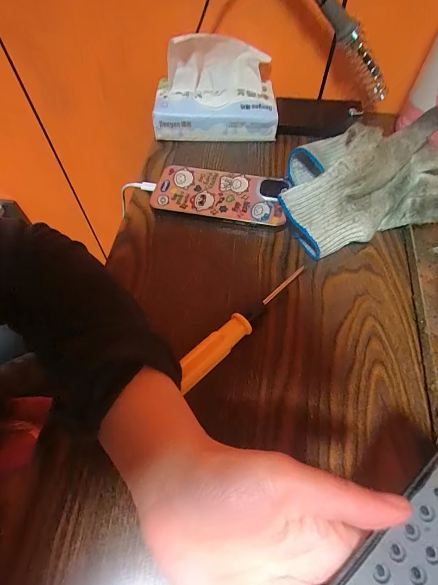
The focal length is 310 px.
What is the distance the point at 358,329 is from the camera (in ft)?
0.84

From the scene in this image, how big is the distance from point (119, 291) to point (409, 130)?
30.7cm

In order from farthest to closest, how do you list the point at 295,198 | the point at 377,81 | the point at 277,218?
the point at 377,81
the point at 277,218
the point at 295,198

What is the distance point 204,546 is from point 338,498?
63 millimetres

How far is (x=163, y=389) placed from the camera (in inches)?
7.01

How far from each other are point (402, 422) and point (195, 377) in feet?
0.49

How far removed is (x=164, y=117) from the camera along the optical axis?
361 millimetres

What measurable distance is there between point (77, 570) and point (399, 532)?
17.6cm

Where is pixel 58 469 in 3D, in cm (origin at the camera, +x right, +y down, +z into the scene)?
(-10.6, 11.6, 20.4)

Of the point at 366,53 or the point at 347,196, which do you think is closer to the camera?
the point at 347,196

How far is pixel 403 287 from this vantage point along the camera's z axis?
27.6 centimetres

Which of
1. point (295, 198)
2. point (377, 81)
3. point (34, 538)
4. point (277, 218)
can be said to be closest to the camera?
point (34, 538)

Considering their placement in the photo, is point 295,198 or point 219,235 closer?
point 295,198

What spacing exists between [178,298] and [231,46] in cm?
27.9

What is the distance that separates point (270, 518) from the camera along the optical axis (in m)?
0.13

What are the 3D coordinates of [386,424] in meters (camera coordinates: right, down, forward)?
(0.119, 0.094, 0.220)

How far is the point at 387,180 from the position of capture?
286 mm

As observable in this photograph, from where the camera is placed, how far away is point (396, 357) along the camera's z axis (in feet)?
0.80

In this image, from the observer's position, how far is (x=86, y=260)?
252 millimetres

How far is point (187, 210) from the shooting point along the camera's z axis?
31.6cm

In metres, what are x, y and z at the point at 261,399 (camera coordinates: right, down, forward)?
(0.031, 0.079, 0.229)

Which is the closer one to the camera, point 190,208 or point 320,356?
point 320,356

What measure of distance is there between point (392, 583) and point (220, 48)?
438 millimetres
